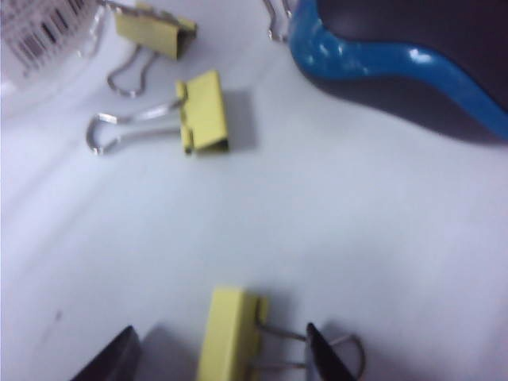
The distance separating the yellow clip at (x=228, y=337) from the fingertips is 0.4 centimetres.
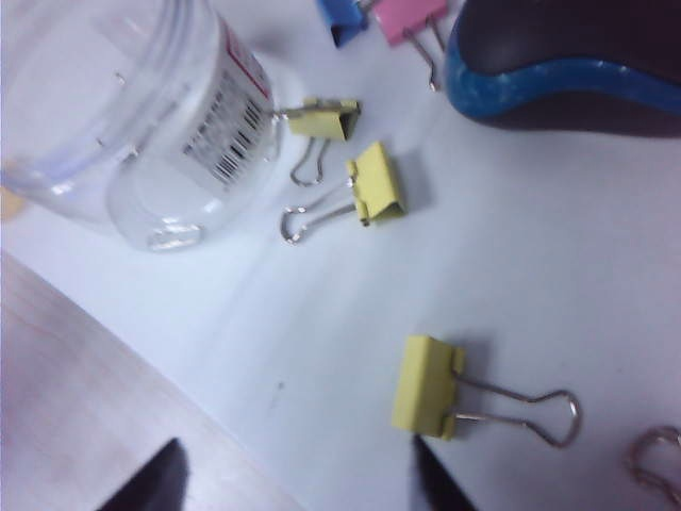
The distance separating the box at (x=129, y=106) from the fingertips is 11.5 centimetres.
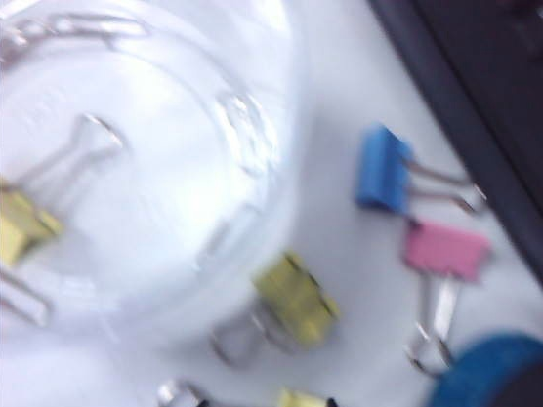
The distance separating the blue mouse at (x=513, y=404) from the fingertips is 6.8 centimetres.
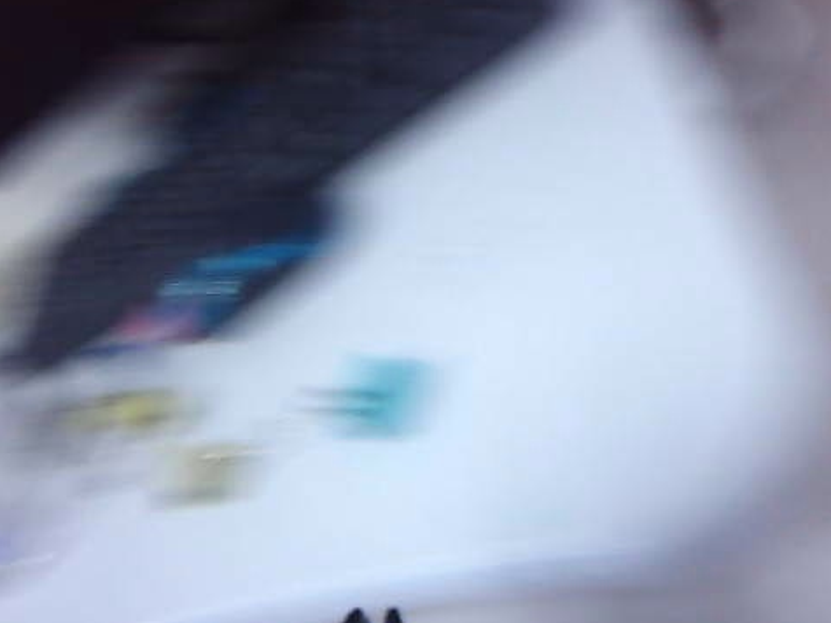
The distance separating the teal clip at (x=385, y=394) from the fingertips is 17.9 centimetres.
